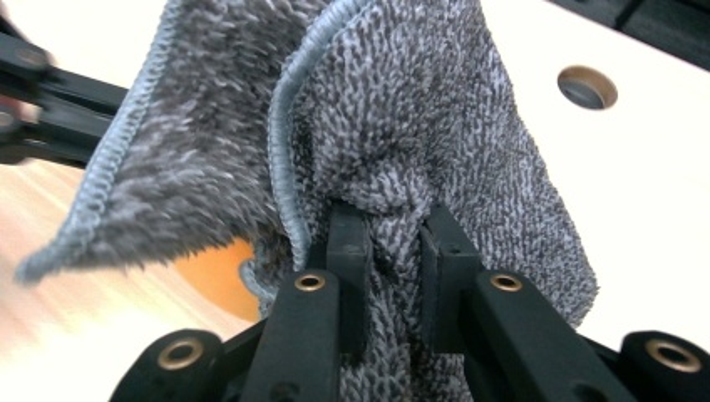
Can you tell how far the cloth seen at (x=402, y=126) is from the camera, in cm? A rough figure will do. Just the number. 9
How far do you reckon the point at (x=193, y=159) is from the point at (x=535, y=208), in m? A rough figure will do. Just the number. 0.10
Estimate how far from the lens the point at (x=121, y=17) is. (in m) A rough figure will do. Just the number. 0.32
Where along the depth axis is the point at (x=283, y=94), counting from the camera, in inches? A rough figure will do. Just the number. 3
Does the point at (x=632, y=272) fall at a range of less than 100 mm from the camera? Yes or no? no
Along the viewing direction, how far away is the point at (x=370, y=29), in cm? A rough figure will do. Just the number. 8
